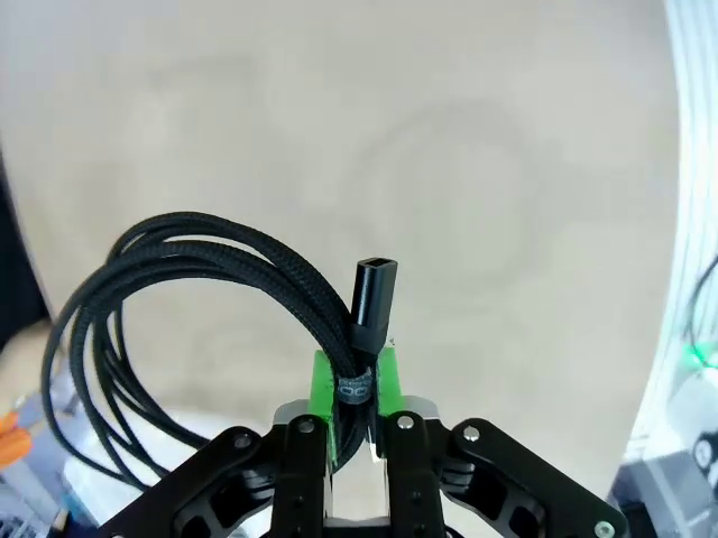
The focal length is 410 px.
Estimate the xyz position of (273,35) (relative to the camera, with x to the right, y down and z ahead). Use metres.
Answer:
(-0.055, -0.158, 0.230)

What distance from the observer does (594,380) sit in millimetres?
313

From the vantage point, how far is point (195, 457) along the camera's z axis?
90mm

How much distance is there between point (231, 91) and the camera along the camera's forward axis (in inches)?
9.76

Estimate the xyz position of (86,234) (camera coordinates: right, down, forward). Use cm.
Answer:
(-24.1, -3.7, 30.5)

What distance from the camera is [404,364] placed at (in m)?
0.323

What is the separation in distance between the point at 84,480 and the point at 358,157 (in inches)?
15.39

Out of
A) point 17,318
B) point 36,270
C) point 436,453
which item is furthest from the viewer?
point 17,318

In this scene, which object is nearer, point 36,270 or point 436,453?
point 436,453

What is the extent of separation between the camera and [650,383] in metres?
0.480

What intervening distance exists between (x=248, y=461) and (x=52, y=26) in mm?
378

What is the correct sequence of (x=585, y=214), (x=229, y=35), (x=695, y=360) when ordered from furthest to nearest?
(x=695, y=360) → (x=585, y=214) → (x=229, y=35)

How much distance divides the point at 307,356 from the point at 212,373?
9.7cm

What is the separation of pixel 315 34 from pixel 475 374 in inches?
11.13

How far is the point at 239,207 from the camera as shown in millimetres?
282

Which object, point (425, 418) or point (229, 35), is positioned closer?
point (425, 418)

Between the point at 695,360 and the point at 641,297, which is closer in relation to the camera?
the point at 641,297

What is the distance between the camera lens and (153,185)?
28.1 cm

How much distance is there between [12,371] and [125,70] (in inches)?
17.13

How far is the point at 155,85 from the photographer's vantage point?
249 millimetres

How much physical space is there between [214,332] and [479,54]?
29.4cm

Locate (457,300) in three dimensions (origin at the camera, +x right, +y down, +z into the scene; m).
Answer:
(0.074, 0.018, 0.295)

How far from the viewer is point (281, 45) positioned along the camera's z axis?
0.764ft
